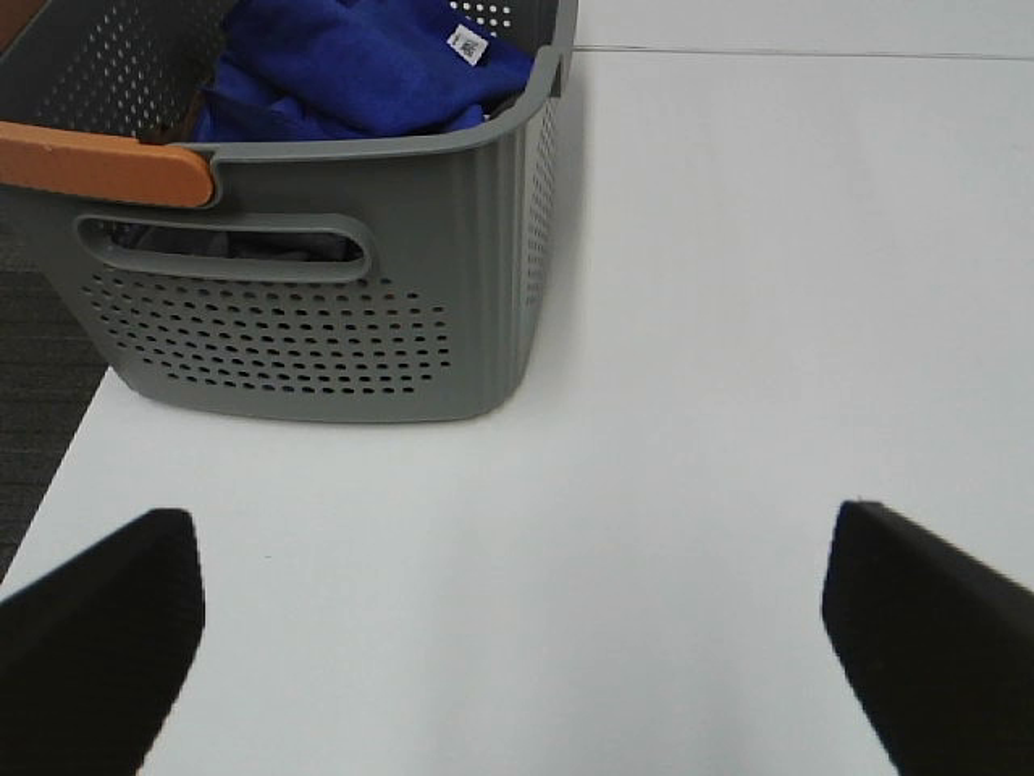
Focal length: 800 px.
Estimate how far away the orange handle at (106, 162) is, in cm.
30.8
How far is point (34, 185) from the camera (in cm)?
30.1
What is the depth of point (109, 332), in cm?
39.1
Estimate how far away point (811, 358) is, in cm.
46.4
